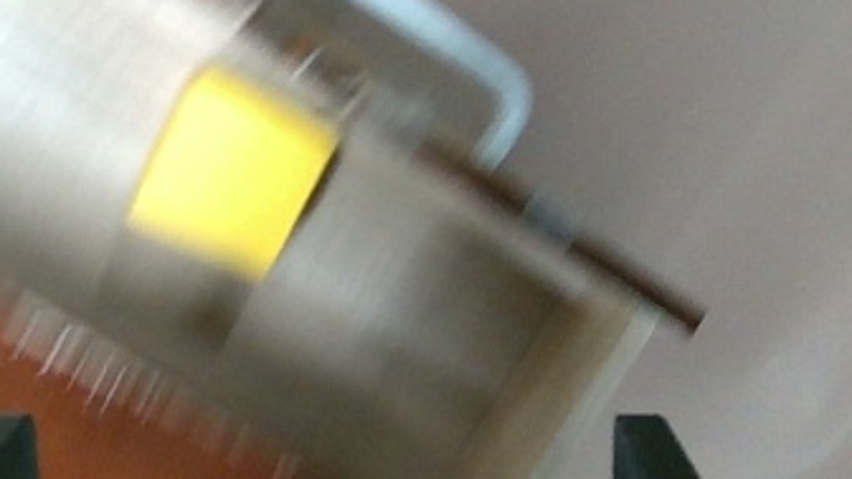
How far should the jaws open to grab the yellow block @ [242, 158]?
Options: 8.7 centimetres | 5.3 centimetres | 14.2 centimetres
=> 5.3 centimetres
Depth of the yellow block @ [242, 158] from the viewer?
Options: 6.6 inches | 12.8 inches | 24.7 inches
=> 12.8 inches
